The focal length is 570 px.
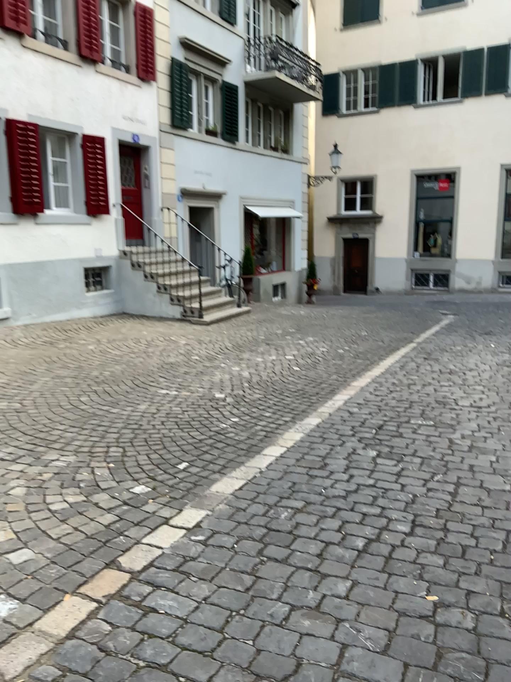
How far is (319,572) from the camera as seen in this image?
2.30 meters

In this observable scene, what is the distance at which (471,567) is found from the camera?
234cm

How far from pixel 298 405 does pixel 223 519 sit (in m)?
2.23

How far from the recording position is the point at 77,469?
334cm

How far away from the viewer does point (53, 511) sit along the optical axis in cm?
279

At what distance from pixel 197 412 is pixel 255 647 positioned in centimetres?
278

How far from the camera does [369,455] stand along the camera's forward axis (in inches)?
144

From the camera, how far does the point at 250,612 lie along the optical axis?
2.05 m

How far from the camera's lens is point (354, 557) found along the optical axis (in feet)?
7.93

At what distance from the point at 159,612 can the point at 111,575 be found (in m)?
0.33

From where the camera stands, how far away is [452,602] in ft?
6.92

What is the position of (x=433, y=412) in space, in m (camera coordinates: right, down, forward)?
(1.44, 0.60, 4.61)

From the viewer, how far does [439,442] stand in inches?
154

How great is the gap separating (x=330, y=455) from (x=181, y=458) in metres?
0.96

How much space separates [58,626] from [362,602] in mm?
1093

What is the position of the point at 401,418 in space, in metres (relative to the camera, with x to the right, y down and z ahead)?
(1.15, 0.63, 4.49)

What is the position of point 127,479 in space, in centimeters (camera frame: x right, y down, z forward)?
(-73, 80, 322)
